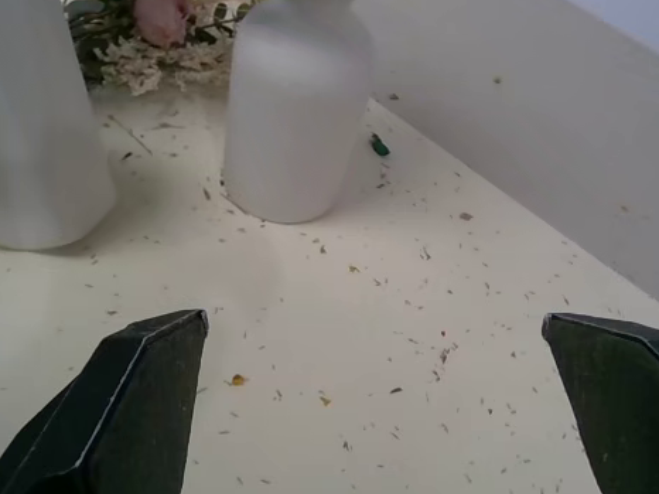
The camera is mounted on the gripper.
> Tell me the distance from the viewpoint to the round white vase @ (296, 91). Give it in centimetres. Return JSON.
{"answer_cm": 28.2}
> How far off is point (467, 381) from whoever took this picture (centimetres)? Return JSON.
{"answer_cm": 30.4}
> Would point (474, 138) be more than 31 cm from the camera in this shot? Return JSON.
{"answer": true}
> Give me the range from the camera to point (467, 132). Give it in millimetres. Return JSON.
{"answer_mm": 466}
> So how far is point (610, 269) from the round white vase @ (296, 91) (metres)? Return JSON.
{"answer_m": 0.261}
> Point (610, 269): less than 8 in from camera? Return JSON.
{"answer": false}
